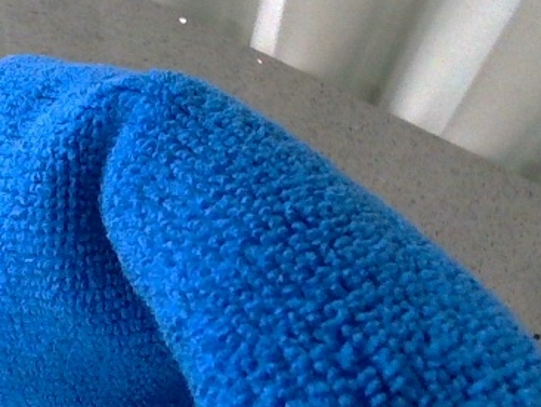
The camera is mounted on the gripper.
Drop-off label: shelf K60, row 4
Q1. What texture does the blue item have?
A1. Looped and fluffy

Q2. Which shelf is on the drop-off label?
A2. K60

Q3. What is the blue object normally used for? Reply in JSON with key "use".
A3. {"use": "wiping or drying"}

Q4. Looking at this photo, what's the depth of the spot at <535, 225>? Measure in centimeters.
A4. 46.0cm

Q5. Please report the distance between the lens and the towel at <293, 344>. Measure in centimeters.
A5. 6.1cm

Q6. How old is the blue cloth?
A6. Can't tell from the photo.

